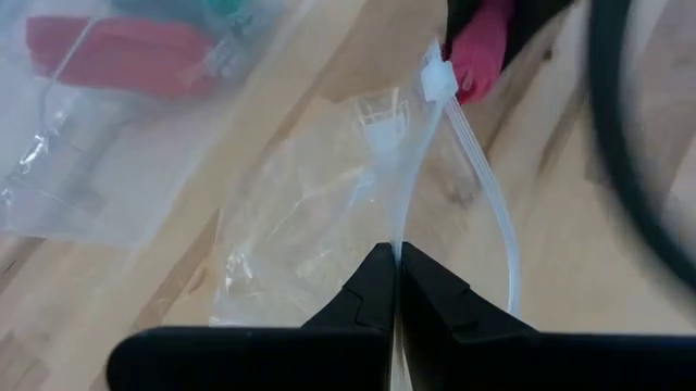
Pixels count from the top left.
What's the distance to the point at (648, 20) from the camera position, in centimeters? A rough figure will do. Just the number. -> 23
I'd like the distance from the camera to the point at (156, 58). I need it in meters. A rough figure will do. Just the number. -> 0.22
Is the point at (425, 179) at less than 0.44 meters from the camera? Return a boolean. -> true
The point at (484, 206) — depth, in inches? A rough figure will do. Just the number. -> 8
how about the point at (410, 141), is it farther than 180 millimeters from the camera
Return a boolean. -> true
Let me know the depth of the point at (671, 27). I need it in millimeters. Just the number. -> 231
